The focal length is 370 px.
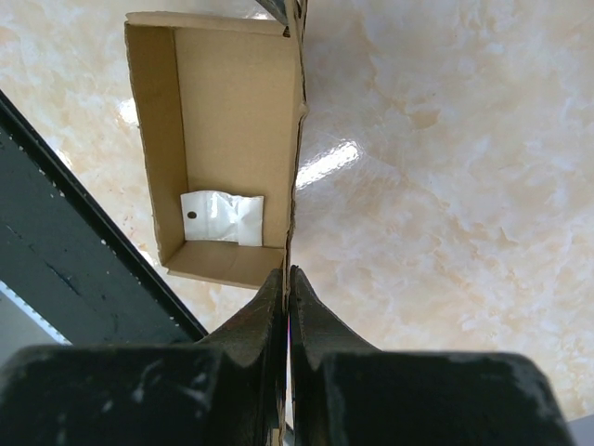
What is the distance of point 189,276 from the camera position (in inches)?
11.54

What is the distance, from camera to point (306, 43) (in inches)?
10.29

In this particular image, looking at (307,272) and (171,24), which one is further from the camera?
(307,272)

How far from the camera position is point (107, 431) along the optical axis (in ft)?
0.10

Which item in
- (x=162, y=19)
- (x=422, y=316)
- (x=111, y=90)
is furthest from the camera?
(x=422, y=316)

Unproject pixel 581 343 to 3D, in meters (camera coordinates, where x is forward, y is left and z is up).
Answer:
(0.385, -0.305, -0.125)

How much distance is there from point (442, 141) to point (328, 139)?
0.09 m

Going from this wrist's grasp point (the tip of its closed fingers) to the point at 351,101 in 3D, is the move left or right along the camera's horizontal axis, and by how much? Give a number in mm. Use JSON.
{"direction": "right", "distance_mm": 45}

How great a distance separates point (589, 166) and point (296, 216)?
0.25 metres

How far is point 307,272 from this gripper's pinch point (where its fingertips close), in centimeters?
20.2

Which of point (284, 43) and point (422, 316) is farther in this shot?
point (422, 316)

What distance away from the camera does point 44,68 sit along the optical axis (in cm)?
27.1

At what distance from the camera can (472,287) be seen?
1.163 feet

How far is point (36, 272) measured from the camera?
0.35m

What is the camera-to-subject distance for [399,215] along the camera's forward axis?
1.052 feet

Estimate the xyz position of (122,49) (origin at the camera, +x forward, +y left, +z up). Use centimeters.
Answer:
(26.4, 12.8, 12.9)

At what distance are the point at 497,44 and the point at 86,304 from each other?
0.43m

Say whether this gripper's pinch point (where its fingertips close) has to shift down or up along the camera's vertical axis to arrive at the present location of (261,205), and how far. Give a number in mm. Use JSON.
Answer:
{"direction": "up", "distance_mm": 37}

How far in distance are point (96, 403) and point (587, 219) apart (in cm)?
40.1

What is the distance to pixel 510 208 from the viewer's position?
0.32 meters

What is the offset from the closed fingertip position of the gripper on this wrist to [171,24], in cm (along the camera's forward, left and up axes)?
(5.9, 6.9, 13.6)

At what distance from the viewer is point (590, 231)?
0.33 m

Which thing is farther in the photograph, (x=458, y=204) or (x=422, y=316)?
(x=422, y=316)

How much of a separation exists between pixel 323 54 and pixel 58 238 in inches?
11.16

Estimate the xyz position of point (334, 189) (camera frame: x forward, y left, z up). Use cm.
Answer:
(31.1, -3.2, 3.1)

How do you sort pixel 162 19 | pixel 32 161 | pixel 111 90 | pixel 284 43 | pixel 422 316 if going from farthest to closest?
pixel 422 316 → pixel 32 161 → pixel 111 90 → pixel 284 43 → pixel 162 19

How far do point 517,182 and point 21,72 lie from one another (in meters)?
0.41
